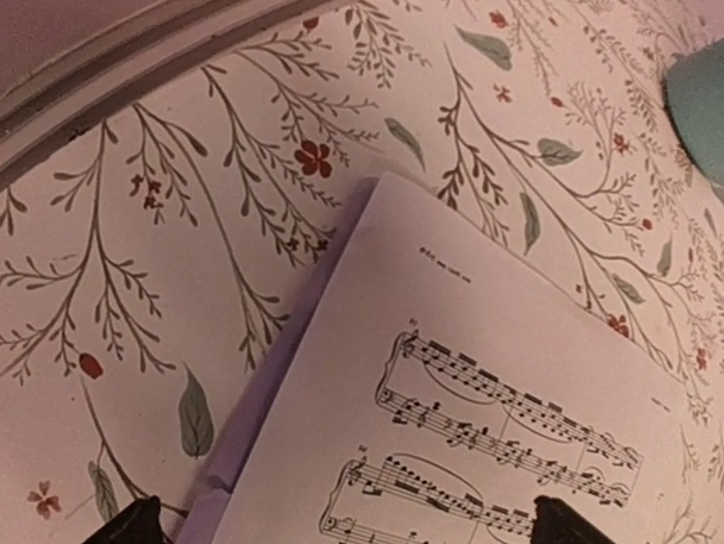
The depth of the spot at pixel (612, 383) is 20.1 cm.
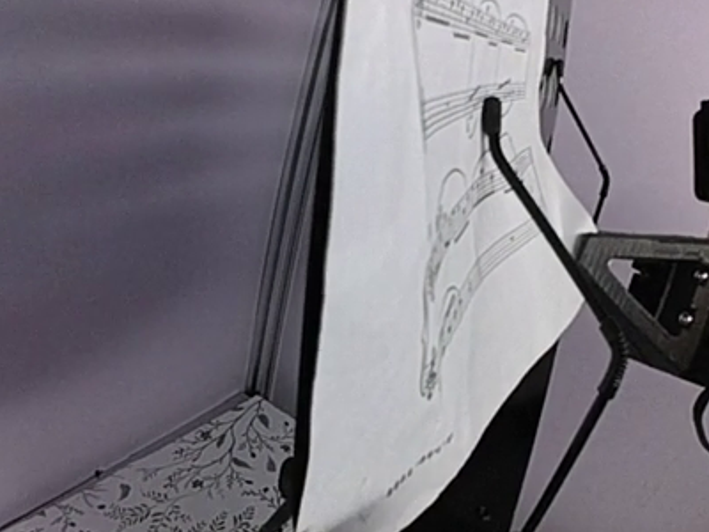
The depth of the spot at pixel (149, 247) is 63.2 cm.
